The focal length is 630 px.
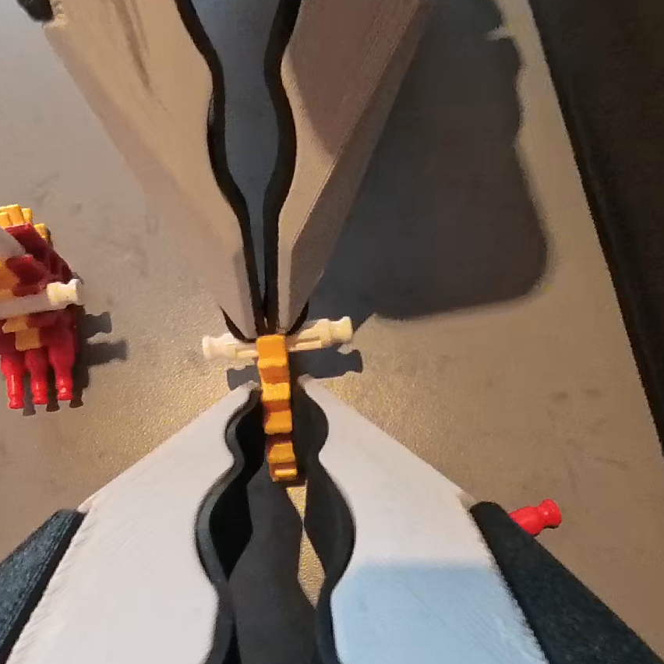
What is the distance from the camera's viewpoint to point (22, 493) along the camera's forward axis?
14.7cm

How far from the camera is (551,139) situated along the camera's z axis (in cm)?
17.4

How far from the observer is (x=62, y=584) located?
0.074 meters

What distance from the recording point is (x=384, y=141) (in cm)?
17.6

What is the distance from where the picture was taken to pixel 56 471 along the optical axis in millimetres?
149

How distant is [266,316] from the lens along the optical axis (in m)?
0.136

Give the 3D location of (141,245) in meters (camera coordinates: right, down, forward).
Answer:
(-0.051, -0.021, 0.169)

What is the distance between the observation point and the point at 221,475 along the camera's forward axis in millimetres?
97

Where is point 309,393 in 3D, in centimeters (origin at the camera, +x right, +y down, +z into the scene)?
(-0.5, 1.3, 12.4)

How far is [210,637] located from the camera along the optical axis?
2.65 inches

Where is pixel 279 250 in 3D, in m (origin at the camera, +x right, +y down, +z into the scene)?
(-0.011, -0.014, 0.122)

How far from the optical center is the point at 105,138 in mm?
181
